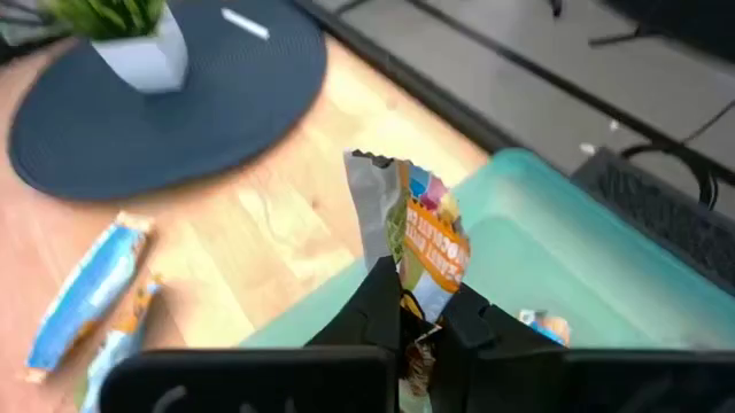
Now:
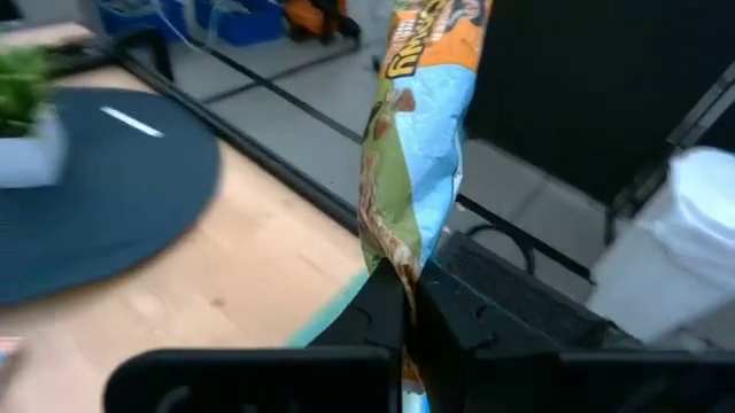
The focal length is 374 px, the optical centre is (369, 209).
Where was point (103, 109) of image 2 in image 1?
[224, 13]
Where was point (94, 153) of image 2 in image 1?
[213, 56]
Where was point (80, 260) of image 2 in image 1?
[198, 157]
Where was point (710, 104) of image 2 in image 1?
out of view
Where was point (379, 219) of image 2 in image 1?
moved
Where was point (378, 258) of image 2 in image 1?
on the gripper
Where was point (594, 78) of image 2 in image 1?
out of view
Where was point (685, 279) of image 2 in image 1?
out of view
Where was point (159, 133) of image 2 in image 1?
[269, 33]
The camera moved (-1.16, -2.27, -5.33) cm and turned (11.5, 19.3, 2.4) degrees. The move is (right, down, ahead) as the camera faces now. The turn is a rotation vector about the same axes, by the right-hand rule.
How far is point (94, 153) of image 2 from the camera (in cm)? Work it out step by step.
Match in image 1: (213, 56)
Lens distortion: small
With the camera's turn undone = (213, 56) rotated by (-11.5, -19.3, -2.4) degrees = (45, 124)
Disparity in x = 45 - 94 = -49 px
Pixels from centre = 45 - 369 = -324 px
Depth = (focal length * move right - pixels from centre * move ahead) / disparity = (374 * (-1.16) - (-324) * (-5.33)) / (-49) = (-433.84 - 1726.92) / (-49) = -2160.76 / (-49) = 44.1 cm
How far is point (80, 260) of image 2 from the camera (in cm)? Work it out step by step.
Match in image 1: (198, 157)
Lens distortion: small
With the camera's turn undone = (198, 157) rotated by (-11.5, -19.3, -2.4) degrees = (10, 242)
Disparity in x = 10 - 80 = -70 px
Pixels from centre = 10 - 369 = -359 px
Depth = (focal length * move right - pixels from centre * move ahead) / disparity = (374 * (-1.16) - (-359) * (-5.33)) / (-70) = (-433.84 - 1913.47) / (-70) = -2347.31 / (-70) = 33.5 cm
